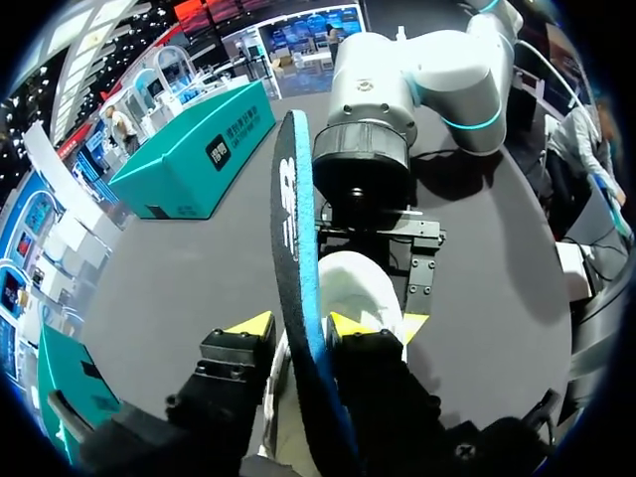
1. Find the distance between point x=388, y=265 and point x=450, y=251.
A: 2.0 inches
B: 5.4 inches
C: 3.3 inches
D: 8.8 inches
C
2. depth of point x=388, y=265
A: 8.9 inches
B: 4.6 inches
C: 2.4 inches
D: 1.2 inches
A
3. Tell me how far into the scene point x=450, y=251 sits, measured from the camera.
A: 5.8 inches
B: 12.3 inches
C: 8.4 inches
C
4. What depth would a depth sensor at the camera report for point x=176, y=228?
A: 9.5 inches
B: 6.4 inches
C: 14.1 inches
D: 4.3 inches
C
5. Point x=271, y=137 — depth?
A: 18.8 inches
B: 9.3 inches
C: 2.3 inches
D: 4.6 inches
A
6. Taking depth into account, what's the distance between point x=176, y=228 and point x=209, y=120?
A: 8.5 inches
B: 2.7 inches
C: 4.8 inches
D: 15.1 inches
A
